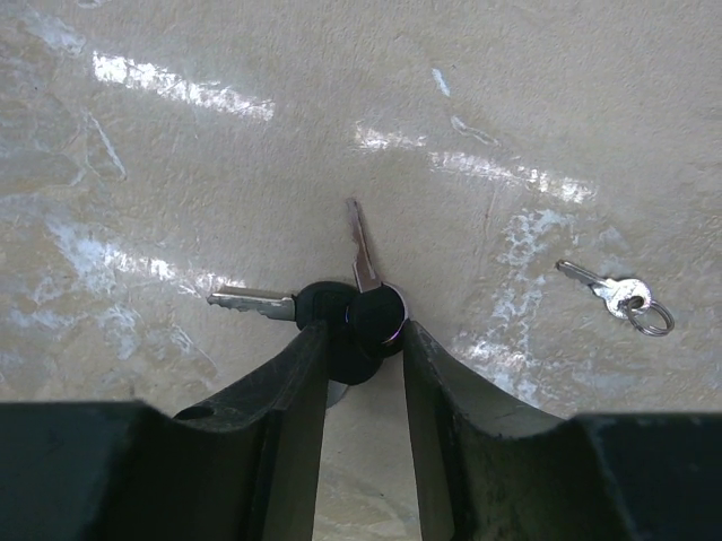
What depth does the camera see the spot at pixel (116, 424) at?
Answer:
1.3 in
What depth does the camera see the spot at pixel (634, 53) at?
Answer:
5.4 in
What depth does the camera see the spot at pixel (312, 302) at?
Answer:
6.0 in
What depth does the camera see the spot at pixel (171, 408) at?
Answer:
6.8 in
